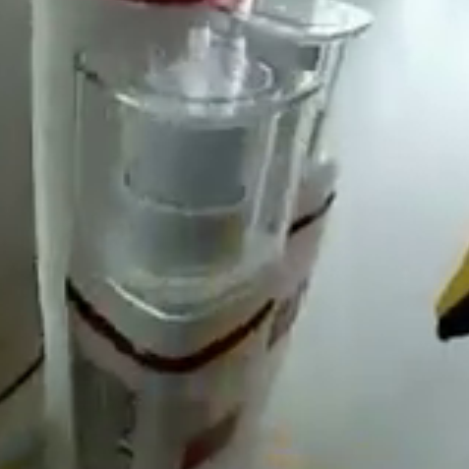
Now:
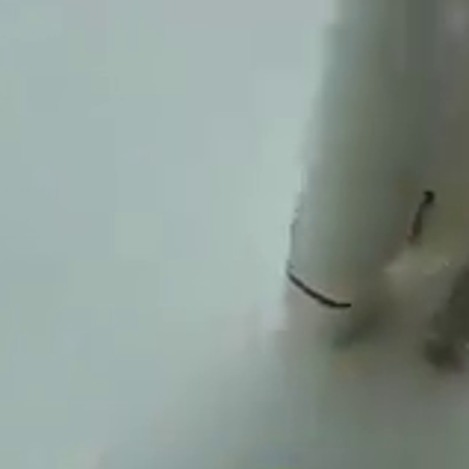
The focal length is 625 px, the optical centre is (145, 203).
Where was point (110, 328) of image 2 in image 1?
out of view
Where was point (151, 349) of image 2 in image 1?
out of view
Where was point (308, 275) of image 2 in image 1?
out of view
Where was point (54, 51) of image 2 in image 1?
out of view
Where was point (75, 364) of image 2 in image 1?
out of view
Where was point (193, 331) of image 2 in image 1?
out of view
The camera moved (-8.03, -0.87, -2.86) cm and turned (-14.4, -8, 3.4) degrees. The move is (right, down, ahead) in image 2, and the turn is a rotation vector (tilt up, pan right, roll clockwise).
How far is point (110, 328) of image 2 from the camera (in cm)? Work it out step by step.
Same point in image 1: out of view, so can't triangulate
Depth by eye ≈ 20.8 cm
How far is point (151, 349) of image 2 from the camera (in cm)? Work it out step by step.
Same point in image 1: out of view, so can't triangulate
Depth by eye ≈ 20.2 cm
